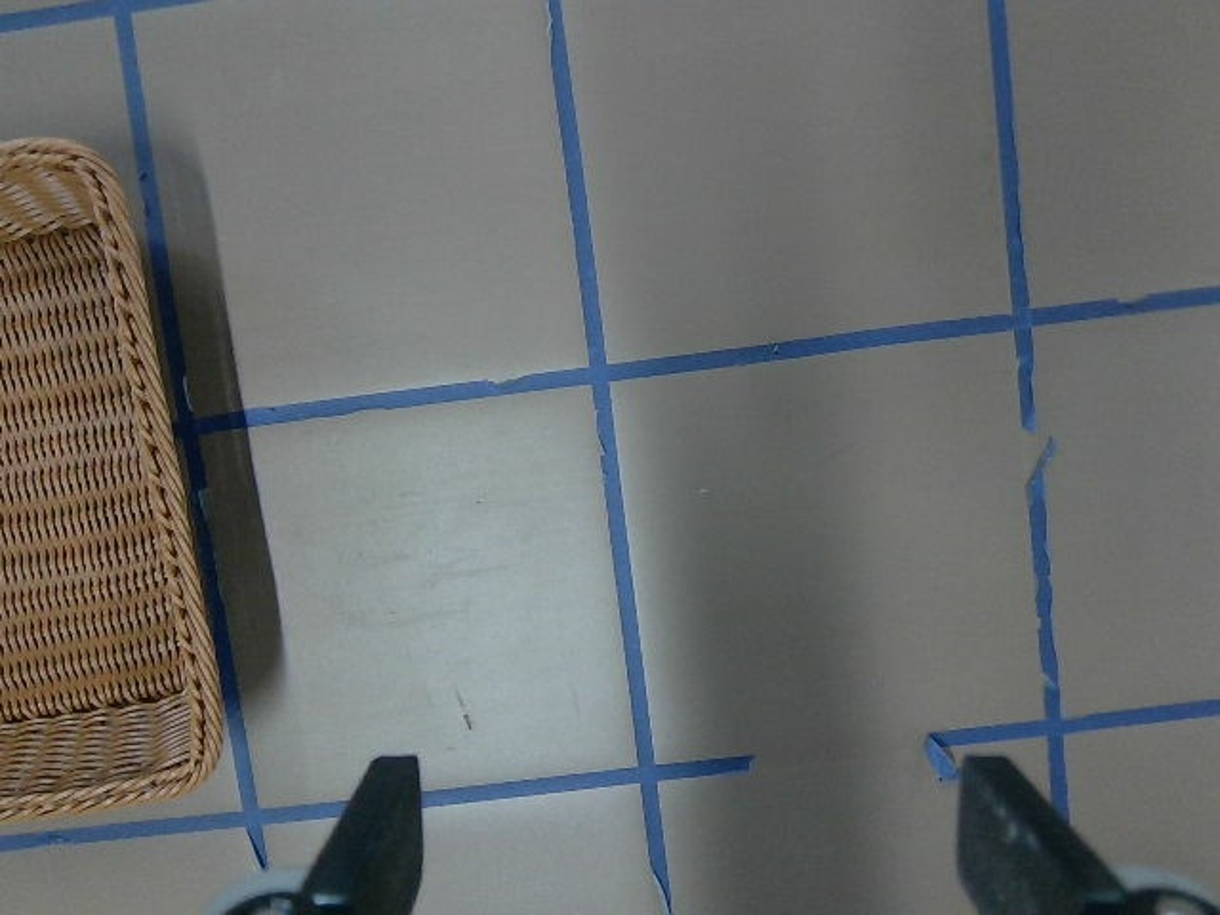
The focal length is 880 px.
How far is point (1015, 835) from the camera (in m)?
0.12
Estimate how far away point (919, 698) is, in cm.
51.8
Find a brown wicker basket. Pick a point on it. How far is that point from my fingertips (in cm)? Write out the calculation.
Where the fingertips would meet: pixel (683, 778), depth ≈ 16.0 cm
Brown wicker basket: pixel (107, 662), depth ≈ 50.9 cm
Forward = object depth − fingertip depth = 50.9 − 16.0 = 34.9 cm
Right of the fingertips ≈ -30.5 cm
Down from the fingertips ≈ 5.9 cm
Total distance = √(forward² + right² + down²) = √(34.9² + (-30.5)² + 5.9²) = 46.7 cm
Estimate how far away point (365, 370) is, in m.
0.51
